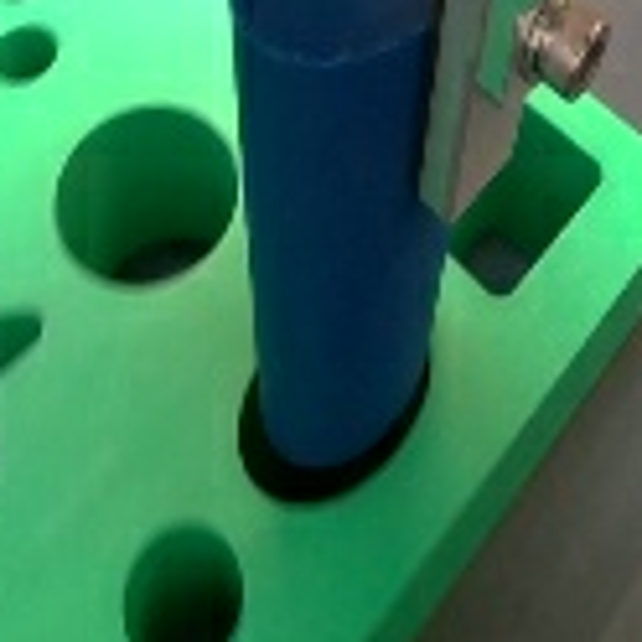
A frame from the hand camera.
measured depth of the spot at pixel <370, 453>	20 centimetres.
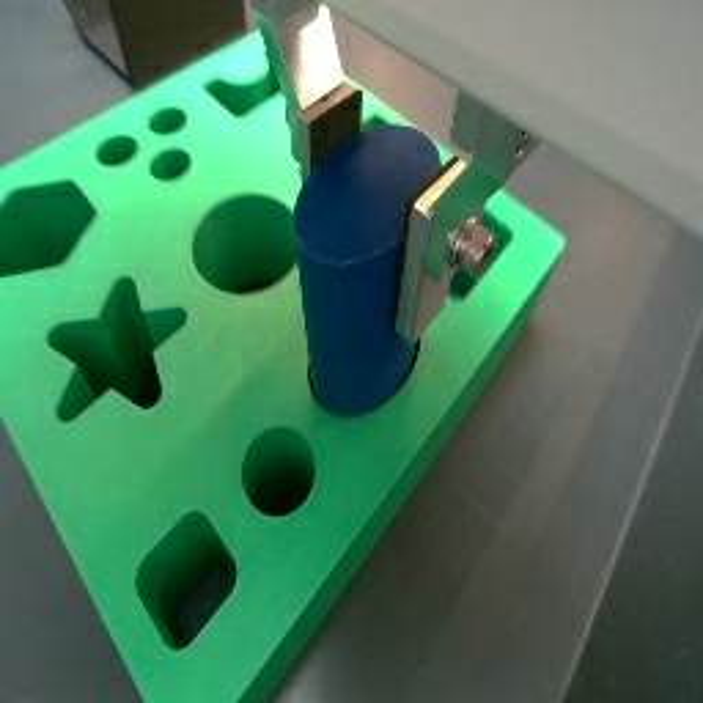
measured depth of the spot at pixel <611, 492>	21 centimetres.
